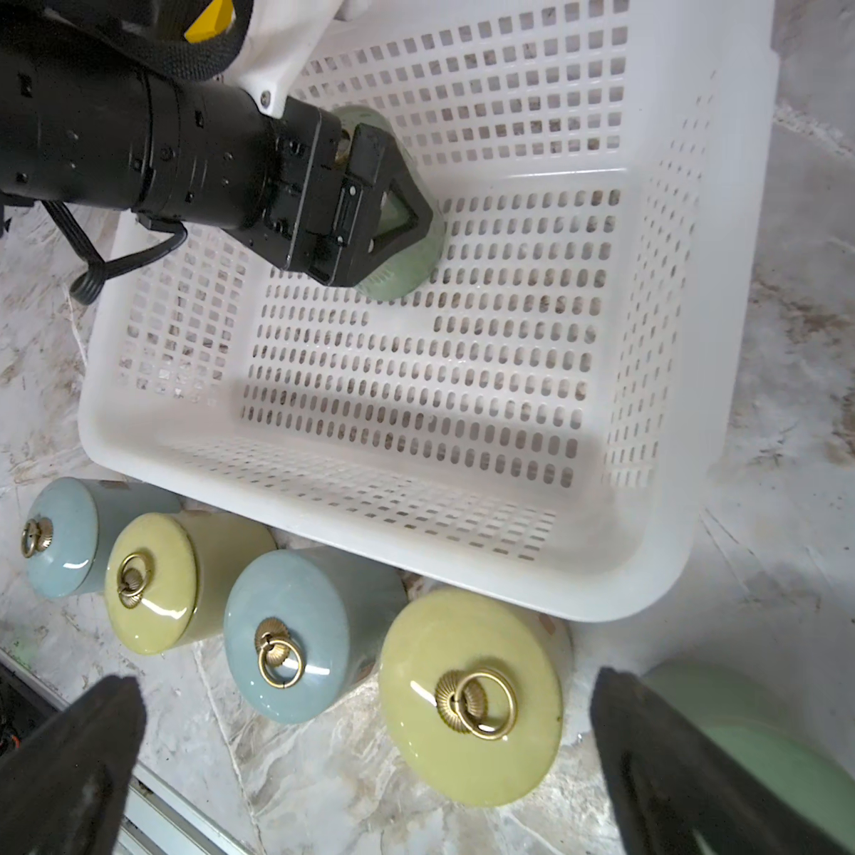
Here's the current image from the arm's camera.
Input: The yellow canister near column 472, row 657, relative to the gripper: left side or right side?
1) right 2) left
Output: 1) right
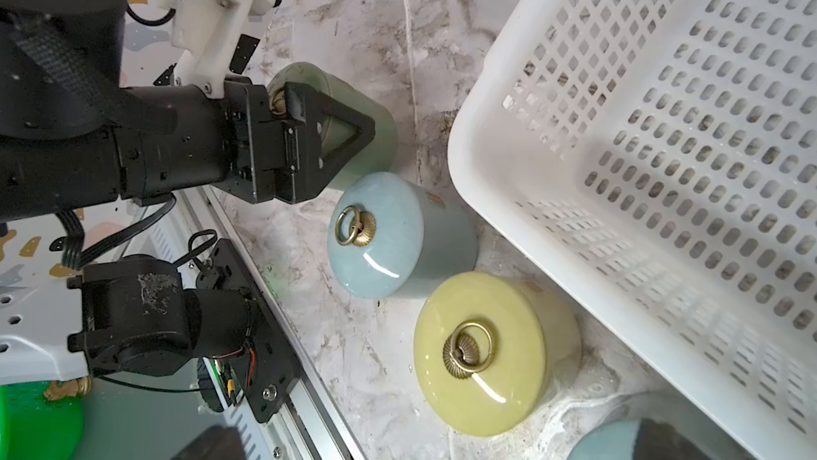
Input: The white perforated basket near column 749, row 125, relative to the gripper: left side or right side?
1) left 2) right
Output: 2) right
